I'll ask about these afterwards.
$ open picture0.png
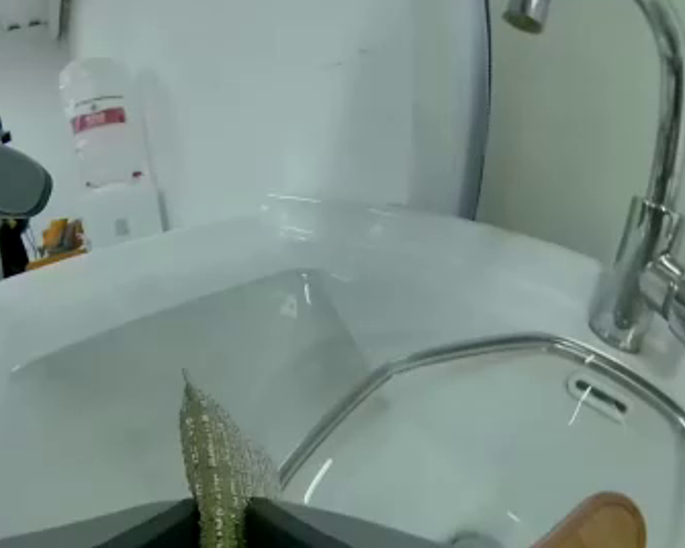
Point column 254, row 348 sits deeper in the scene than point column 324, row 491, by 0.081m.
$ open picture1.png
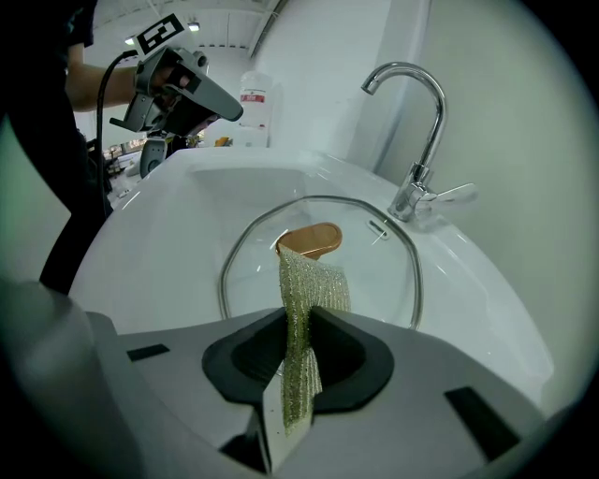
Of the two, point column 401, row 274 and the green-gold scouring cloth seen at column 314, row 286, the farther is point column 401, row 274.
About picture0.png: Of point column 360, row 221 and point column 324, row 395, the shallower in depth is point column 324, row 395.
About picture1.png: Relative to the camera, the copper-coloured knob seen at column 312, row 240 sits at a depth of 0.152m.
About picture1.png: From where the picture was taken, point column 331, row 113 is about 0.414m away.
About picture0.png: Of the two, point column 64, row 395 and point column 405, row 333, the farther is point column 405, row 333.
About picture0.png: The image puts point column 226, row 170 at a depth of 0.708m.
